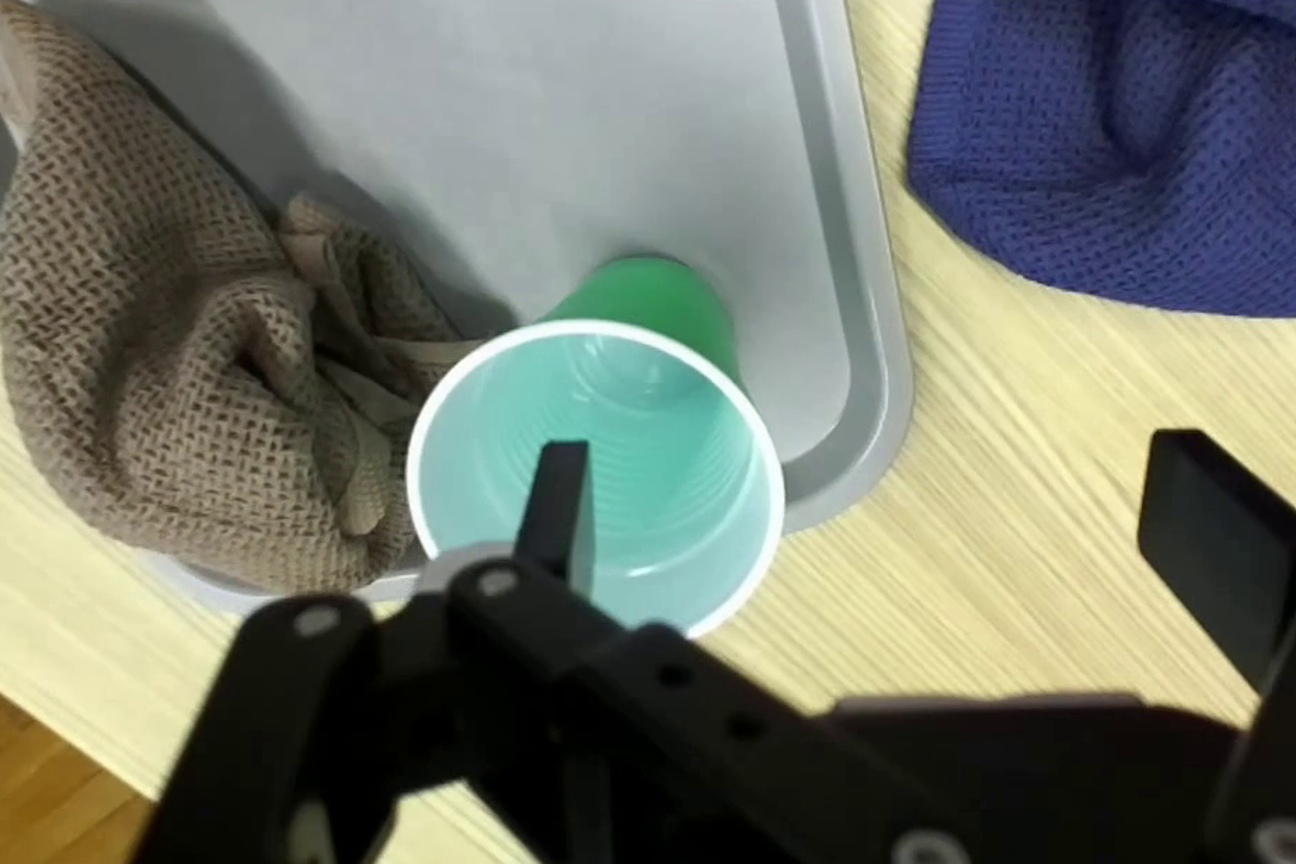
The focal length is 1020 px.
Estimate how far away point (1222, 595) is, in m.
0.137
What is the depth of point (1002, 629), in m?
0.393
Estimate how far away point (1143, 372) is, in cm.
35.1
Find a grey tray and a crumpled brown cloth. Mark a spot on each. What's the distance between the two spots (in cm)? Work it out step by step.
Grey tray: pixel (554, 51), depth ≈ 32.7 cm
Crumpled brown cloth: pixel (177, 345), depth ≈ 30.5 cm
Offset across the image ≈ 14.5 cm
Depth offset = 32.7 - 30.5 = 2.2 cm
Total distance = √(offset across the image² + depth offset²) = √(14.5² + 2.2²) = 14.7 cm
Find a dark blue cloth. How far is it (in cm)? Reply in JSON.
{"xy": [1242, 119], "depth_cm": 27.5}
